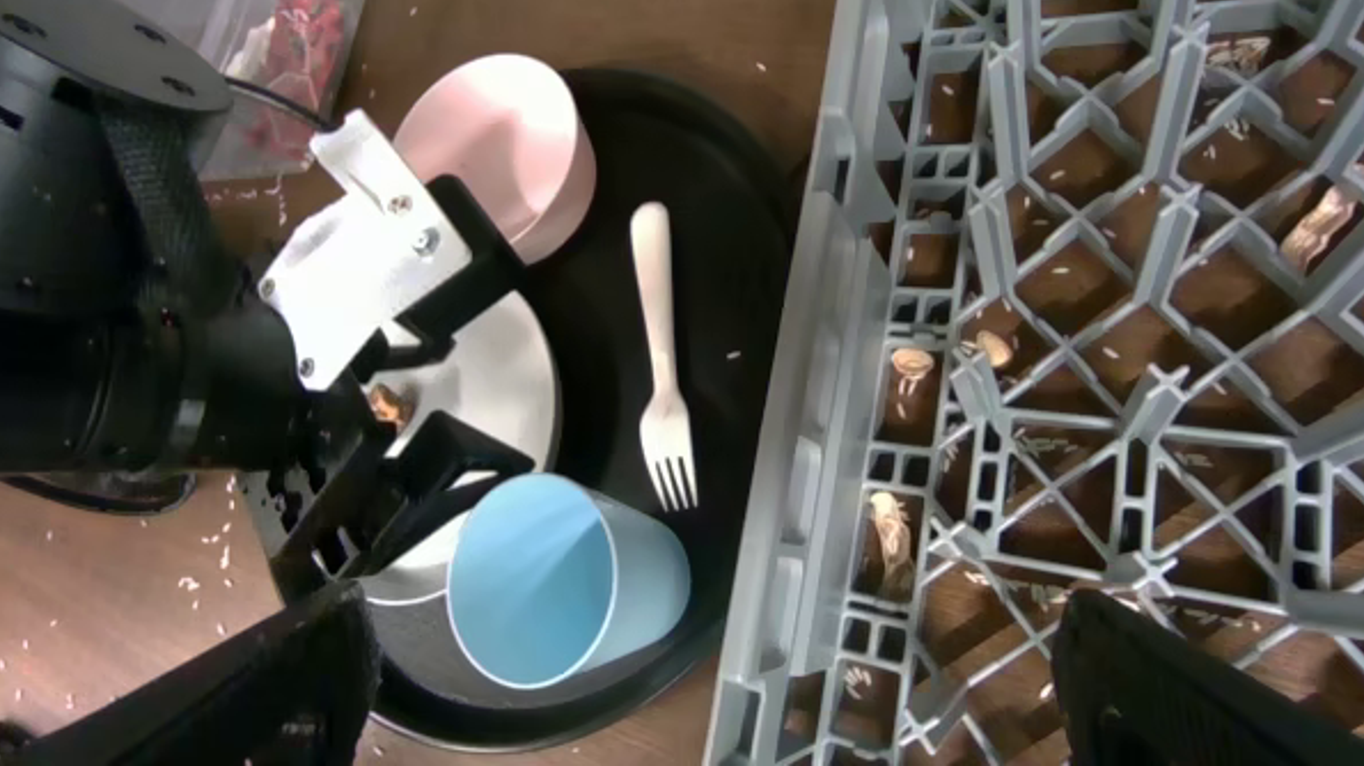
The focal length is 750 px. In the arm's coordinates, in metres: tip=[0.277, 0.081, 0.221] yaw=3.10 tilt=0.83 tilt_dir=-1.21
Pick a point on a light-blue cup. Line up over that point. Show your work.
Light-blue cup: at (569, 569)
Spot straight below the gripper: (932, 609)
Error right in the image ≈ -0.159 m
Error up in the image ≈ 0.015 m
Image right, in the arm's axes = (cos(yaw), sin(yaw)) = (cos(3.10), sin(3.10)) = (-0.999, 0.042)
Image up, in the arm's axes = (-sin(yaw), cos(yaw)) = (-0.042, -0.999)
Move = error right × image right + error up × image up = -0.159 × (-0.999, 0.042) + 0.015 × (-0.042, -0.999) = (0.158, -0.022) m
New position = tip + move = (0.277, 0.081) + (0.158, -0.022) = (0.435, 0.059) m
Distance to move = √(0.158² + (-0.022)²) = 0.160 m
Lined up already (within 0.02 m)? 0.160 ≥ 0.02, so no
